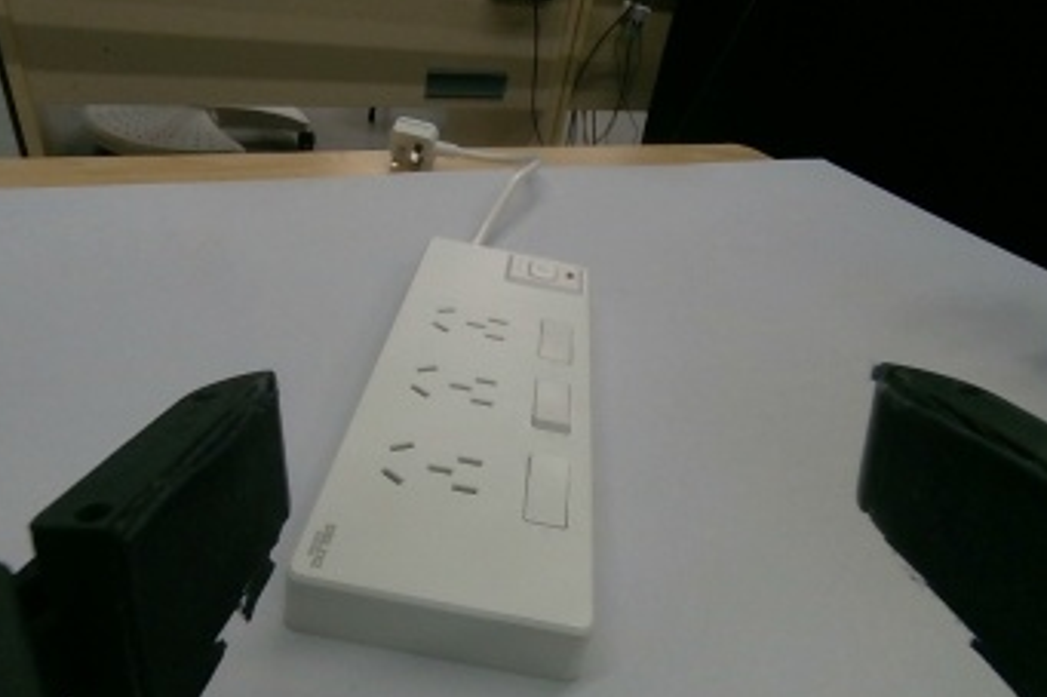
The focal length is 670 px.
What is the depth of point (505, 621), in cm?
17.9
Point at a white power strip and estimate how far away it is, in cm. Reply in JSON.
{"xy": [443, 563], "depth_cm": 18.8}
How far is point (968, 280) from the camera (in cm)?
49.9
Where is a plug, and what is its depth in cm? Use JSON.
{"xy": [416, 136], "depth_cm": 51.5}
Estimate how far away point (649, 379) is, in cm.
31.8
